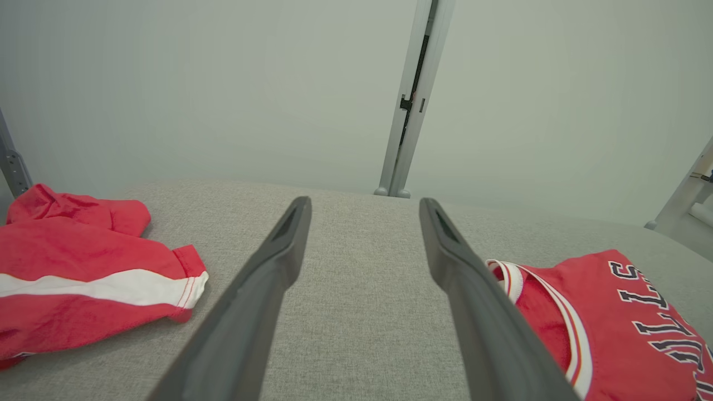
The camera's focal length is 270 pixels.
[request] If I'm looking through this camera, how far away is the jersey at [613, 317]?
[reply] 0.235 m
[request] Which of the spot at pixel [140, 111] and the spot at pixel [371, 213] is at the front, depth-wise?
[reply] the spot at pixel [371, 213]
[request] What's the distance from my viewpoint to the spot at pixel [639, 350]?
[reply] 0.209 m
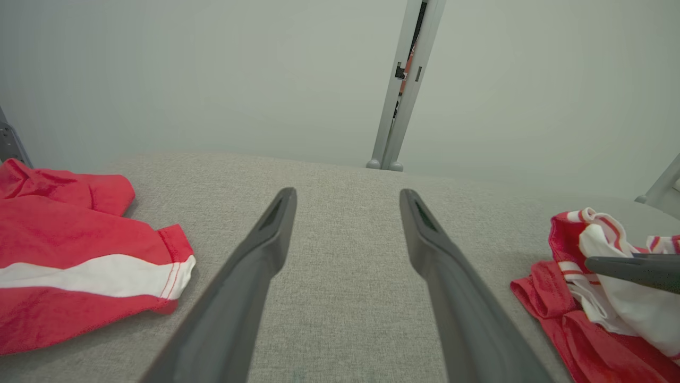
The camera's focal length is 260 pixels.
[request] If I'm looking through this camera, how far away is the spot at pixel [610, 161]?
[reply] 0.789 m
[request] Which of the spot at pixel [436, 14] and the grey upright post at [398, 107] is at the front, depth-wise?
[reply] the spot at pixel [436, 14]
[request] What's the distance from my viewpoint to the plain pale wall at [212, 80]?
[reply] 0.614 m
